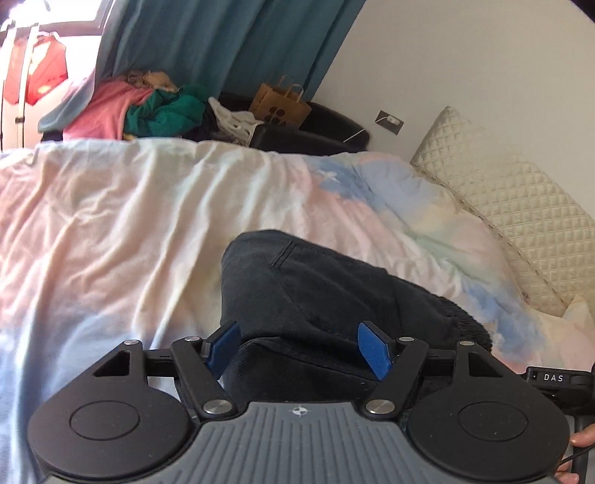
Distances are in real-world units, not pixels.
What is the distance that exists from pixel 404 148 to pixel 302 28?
96.4 cm

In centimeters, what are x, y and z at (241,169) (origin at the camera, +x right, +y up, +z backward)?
(-11.6, 18.3, -53.1)

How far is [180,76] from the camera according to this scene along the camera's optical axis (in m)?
1.098

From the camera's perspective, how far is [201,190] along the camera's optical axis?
1.398 ft

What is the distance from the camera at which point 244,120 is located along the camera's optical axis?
46.83 inches

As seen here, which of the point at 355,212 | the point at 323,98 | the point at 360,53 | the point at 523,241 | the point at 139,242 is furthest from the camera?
the point at 323,98

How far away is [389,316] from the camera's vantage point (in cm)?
30.4

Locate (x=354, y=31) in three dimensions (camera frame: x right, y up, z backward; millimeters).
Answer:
(356, 1469, -1312)

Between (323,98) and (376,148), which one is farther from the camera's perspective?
(323,98)

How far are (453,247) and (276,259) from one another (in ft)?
1.845

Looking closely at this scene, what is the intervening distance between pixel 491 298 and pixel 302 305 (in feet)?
1.823

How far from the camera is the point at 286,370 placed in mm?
183

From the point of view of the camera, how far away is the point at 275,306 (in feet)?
0.751

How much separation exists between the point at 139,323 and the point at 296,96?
147.0 centimetres

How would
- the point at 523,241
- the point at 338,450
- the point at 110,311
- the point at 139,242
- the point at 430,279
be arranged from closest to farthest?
the point at 338,450
the point at 110,311
the point at 139,242
the point at 430,279
the point at 523,241

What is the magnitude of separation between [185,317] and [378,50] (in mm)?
1713

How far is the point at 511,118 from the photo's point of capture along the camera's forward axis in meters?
0.811

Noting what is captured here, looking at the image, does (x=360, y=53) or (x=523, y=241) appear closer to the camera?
(x=523, y=241)

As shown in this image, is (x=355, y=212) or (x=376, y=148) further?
(x=376, y=148)

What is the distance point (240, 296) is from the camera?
0.243m

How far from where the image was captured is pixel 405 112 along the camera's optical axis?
1207 mm

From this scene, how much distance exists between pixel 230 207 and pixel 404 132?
117.0cm

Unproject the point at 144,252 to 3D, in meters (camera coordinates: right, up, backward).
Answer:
(-0.181, 0.010, -0.290)
